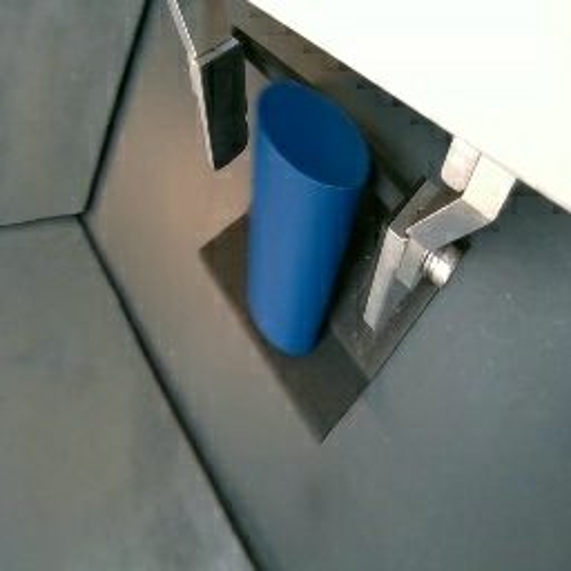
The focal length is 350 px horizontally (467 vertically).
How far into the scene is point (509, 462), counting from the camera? 17.3cm.
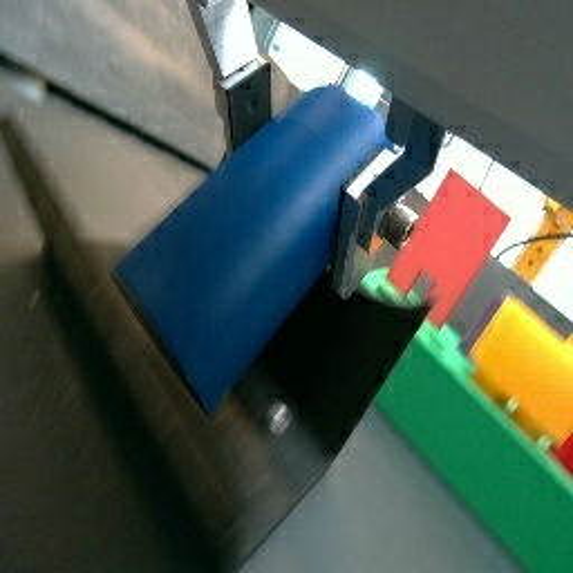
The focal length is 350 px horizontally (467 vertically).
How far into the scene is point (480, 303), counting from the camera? 51.0cm.
